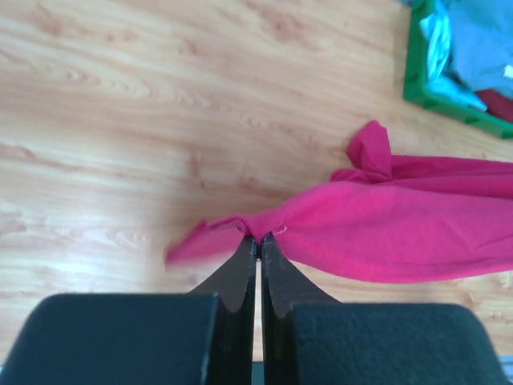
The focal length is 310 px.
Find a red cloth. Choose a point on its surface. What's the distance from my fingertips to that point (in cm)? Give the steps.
Where the fingertips would meet: pixel (259, 237), depth ≈ 14.9 cm
Red cloth: pixel (499, 104), depth ≈ 65.3 cm
Forward = object depth - fingertip depth = 65.3 - 14.9 = 50.4 cm
Right of the fingertips ≈ 50.4 cm
Down from the fingertips ≈ -21.1 cm
Straight-line distance = sqrt(forward^2 + right^2 + down^2) = sqrt(50.4^2 + 50.4^2 + (-21.1)^2) = 74.3 cm
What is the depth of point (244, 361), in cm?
6.1
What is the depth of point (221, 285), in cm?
8.2
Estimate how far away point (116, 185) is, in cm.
42.6
